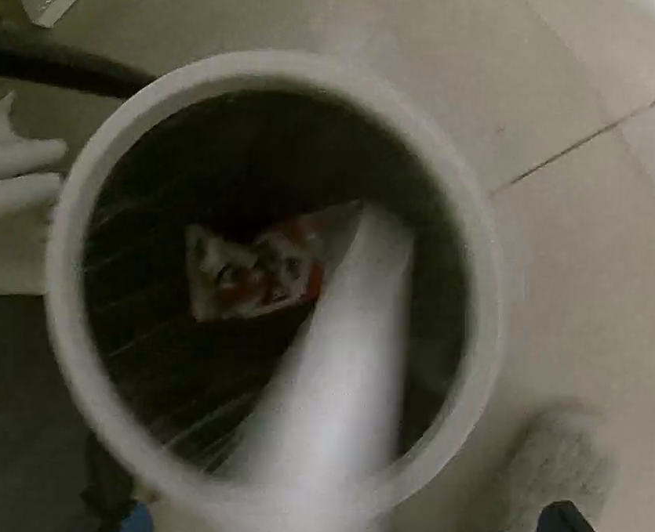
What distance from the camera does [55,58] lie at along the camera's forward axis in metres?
0.260

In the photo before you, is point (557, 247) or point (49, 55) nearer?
point (49, 55)

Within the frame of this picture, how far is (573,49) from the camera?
39.2 cm

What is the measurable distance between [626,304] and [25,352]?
2.065 feet

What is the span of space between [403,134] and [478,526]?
0.408m

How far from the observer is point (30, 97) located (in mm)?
540

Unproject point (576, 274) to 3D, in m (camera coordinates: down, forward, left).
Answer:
(-0.001, 0.413, -0.232)

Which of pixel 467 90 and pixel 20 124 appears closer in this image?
pixel 467 90

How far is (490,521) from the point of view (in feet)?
1.348

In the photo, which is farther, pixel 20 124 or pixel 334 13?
pixel 20 124

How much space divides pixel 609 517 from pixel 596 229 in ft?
1.036

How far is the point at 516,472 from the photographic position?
0.424 meters

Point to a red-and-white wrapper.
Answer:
(254,269)

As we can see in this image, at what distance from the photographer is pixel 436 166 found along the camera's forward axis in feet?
0.614

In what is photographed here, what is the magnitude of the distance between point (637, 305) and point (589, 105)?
197mm

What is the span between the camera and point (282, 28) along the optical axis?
0.457 m

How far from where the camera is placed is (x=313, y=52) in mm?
452

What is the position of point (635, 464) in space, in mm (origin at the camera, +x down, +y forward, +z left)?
(195, 407, -332)
